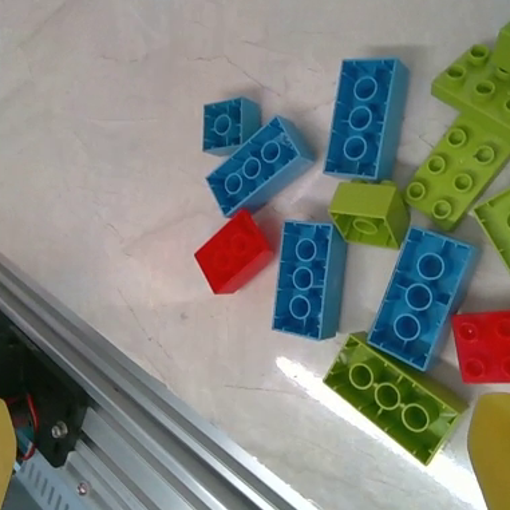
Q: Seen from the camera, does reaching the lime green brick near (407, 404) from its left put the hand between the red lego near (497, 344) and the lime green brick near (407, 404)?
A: no
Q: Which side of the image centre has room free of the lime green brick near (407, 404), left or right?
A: left
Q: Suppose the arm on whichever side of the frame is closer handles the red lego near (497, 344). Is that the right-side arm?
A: yes
